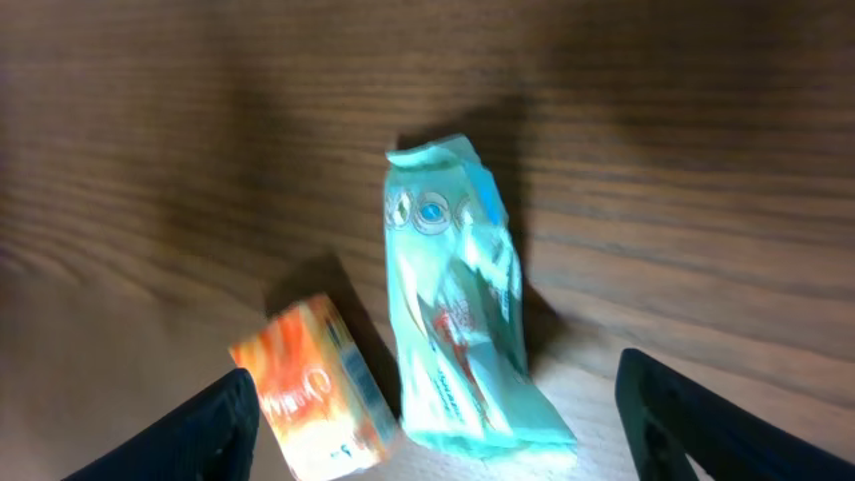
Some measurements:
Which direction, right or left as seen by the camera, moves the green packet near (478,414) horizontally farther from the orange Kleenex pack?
right
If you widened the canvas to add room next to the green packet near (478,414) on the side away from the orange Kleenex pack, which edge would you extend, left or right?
right
